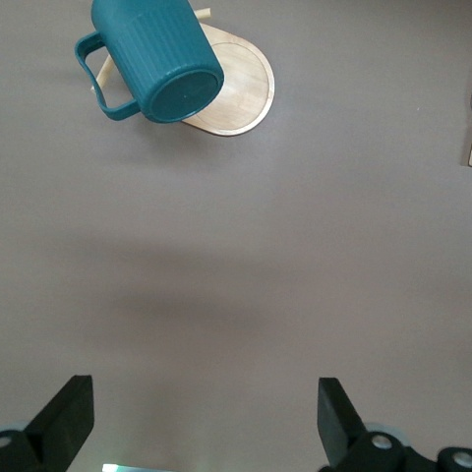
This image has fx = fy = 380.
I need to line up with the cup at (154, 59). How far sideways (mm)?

left: 47 millimetres

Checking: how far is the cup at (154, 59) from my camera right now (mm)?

about 284 millimetres

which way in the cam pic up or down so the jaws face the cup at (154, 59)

up

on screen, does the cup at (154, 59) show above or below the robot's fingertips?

above

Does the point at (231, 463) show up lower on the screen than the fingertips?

yes

